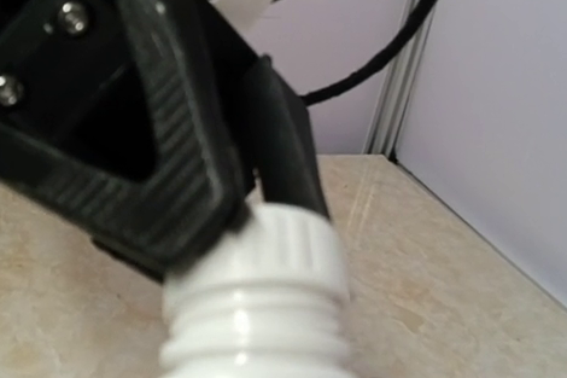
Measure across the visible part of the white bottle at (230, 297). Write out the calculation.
Actual size ≈ 2.7 cm
Opposite edges: (165, 297), (348, 297)
Apparent size = 348 − 165 = 183 px
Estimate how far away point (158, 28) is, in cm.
10.9
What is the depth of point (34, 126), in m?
0.128
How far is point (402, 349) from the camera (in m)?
0.503
